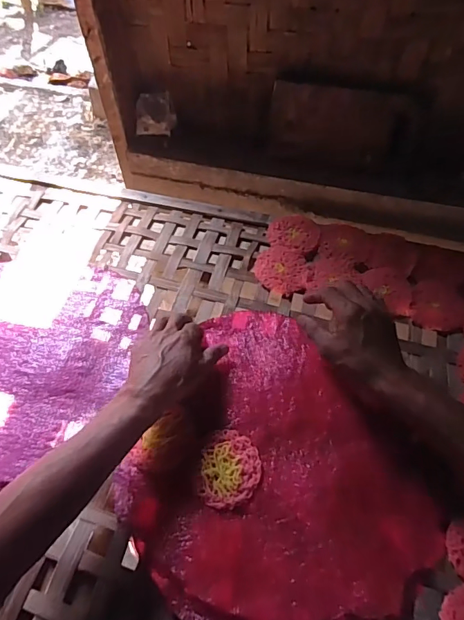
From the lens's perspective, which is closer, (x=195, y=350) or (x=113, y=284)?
(x=195, y=350)

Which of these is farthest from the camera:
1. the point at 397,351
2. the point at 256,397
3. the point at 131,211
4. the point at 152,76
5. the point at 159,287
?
the point at 152,76

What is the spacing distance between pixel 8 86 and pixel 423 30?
2.373 m

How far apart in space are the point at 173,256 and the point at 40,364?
244 mm

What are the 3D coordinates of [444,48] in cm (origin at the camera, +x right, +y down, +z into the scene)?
(34.7, -42.7, 73.1)

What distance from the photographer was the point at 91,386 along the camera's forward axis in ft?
1.782

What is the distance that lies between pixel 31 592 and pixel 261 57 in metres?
0.885

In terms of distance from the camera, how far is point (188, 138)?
93.5 centimetres

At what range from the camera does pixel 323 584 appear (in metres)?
0.417

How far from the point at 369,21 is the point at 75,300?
0.647 metres

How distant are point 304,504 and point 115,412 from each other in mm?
218

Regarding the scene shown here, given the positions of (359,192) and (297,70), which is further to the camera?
(359,192)

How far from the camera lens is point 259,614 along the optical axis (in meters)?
0.407

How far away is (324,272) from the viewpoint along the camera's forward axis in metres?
0.634

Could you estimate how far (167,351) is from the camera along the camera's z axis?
478 mm

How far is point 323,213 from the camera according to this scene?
930 mm

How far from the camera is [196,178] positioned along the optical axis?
96.5 centimetres

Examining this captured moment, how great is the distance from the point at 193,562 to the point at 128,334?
11.45 inches

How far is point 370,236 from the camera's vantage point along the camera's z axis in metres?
0.652

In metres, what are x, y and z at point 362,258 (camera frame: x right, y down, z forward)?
(0.190, -0.075, 0.646)

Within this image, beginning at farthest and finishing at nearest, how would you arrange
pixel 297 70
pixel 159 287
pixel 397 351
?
pixel 297 70, pixel 159 287, pixel 397 351

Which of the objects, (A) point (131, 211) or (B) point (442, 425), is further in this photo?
(A) point (131, 211)

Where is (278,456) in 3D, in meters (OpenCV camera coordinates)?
(0.051, 0.163, 0.483)
